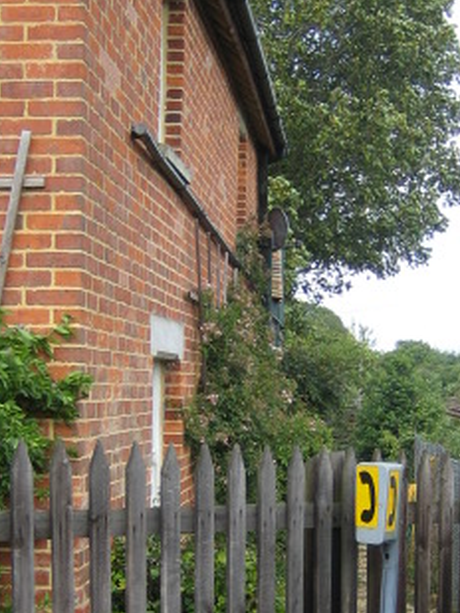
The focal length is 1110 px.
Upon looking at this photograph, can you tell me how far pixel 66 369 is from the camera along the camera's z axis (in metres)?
5.02

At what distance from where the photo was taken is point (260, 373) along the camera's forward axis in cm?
983

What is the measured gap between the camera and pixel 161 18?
7.61 meters

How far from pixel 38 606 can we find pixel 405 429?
1334 cm

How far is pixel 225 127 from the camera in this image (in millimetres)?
10799

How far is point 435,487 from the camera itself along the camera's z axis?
5.36m

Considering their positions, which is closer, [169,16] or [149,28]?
[149,28]

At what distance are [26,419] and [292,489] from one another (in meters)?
1.21

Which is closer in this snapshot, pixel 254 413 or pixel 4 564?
pixel 4 564

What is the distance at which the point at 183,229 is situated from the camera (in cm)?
815

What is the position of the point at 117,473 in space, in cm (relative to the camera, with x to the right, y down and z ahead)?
(-61, 90, 596)

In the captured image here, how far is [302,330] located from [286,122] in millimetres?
4328

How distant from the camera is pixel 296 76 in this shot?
81.6 feet

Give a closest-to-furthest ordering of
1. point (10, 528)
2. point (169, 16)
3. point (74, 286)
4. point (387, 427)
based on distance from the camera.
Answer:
point (10, 528) < point (74, 286) < point (169, 16) < point (387, 427)

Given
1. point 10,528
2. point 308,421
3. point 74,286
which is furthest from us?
point 308,421

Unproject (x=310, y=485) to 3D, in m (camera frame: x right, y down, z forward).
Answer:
(0.37, 0.82, 5.04)

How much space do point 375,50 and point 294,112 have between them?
3.04m

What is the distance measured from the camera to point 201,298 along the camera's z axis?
8873mm

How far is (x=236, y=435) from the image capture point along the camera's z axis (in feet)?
29.0

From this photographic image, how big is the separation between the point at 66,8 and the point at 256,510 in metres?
2.40

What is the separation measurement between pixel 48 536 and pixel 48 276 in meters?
1.28

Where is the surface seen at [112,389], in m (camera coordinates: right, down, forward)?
(-0.60, 0.43, 5.71)

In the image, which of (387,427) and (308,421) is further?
(387,427)
